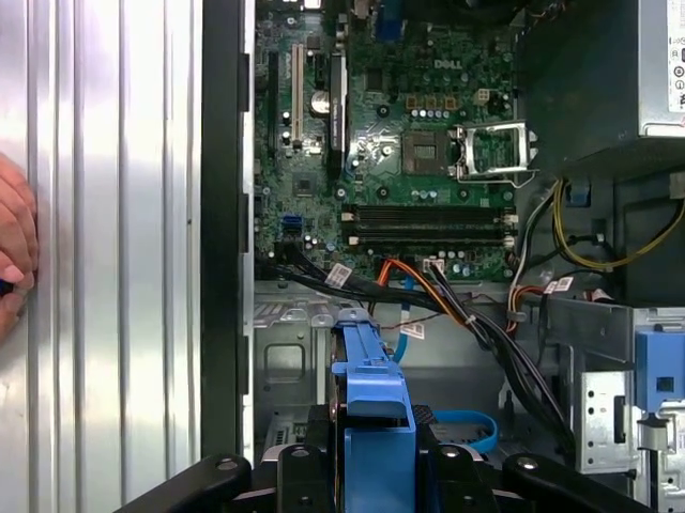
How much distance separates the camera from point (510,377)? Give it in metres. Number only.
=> 0.301
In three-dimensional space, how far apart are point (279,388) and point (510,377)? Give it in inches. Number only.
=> 7.9
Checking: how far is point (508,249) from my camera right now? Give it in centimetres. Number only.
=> 39.8
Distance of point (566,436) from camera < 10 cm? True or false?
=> False.
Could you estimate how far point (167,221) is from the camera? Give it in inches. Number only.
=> 15.4
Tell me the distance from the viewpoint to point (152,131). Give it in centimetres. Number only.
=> 39.1
